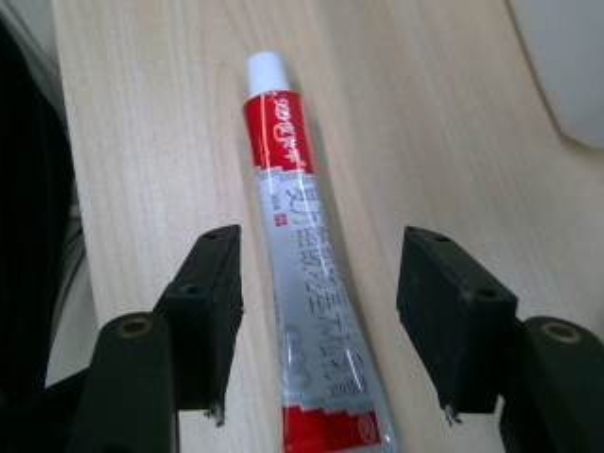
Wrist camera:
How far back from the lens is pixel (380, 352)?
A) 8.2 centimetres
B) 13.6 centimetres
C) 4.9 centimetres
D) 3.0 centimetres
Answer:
B
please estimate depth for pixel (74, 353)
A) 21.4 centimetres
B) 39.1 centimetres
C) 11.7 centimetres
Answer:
A
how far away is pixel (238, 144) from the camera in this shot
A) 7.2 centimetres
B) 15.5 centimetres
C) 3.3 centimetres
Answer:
B
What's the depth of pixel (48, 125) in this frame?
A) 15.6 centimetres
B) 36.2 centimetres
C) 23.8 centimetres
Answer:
C
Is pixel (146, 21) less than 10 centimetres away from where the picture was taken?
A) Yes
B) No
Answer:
B
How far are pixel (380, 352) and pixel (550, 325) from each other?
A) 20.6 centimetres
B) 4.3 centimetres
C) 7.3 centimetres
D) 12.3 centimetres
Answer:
C
